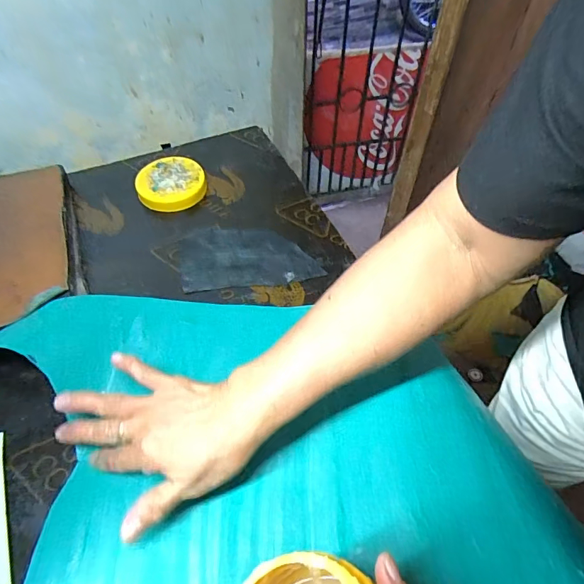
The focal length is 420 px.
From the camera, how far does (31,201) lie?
20.85 inches

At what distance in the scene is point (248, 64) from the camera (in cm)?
107.4

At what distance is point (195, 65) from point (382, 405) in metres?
0.988

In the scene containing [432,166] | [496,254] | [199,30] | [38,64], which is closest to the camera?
[496,254]

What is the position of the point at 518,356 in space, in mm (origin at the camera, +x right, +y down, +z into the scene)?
(301, 85, 558)

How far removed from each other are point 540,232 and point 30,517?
0.431m

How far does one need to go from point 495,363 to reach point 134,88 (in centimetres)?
120.3

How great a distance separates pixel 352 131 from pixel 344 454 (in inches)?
56.33

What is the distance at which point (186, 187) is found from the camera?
0.565 meters

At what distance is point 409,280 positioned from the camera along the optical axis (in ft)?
0.987

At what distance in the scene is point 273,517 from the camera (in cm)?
33.9

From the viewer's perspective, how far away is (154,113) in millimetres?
1071

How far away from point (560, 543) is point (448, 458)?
0.329ft

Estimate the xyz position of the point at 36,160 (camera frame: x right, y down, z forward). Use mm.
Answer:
(-637, -328, 1047)

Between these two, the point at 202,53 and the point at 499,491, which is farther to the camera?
the point at 202,53

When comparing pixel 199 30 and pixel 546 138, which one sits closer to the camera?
pixel 546 138

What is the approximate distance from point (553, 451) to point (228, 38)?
1080 millimetres

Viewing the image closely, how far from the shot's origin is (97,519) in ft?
1.095

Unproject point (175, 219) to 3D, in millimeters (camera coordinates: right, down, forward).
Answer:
(-156, -97, 564)

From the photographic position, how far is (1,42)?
847mm

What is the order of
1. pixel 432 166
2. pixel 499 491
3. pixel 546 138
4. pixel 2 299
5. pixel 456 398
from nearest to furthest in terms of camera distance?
1. pixel 546 138
2. pixel 499 491
3. pixel 456 398
4. pixel 2 299
5. pixel 432 166

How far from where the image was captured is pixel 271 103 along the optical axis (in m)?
1.189

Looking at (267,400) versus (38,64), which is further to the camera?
(38,64)
